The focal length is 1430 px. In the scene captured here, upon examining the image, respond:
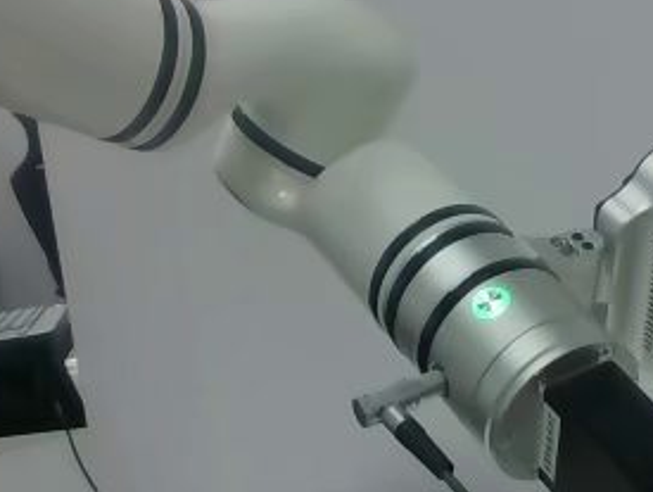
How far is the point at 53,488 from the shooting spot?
1.664 meters

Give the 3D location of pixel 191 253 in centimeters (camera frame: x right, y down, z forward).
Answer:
(-7.6, 0.4, 82.2)

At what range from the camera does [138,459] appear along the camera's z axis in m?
0.831

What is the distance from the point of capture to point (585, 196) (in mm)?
833

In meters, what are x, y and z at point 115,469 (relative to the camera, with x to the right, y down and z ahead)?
(-0.121, 0.128, 0.831)

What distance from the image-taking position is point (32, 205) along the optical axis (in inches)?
127.23

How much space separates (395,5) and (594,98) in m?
0.126

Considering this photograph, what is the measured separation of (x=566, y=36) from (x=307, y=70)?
1.042 ft

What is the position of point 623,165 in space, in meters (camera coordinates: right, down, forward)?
(0.173, -0.047, 0.833)

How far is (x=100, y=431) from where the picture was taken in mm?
830

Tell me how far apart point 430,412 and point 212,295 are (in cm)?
14.3

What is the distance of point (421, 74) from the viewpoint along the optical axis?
82.2 centimetres

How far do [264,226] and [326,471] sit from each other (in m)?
0.147

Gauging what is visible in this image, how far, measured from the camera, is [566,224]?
2.736 feet

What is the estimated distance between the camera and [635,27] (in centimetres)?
82.6

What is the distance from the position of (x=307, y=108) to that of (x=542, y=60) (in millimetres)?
304

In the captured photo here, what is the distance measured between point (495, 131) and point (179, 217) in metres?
0.186

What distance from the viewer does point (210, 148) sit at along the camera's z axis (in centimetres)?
81.9
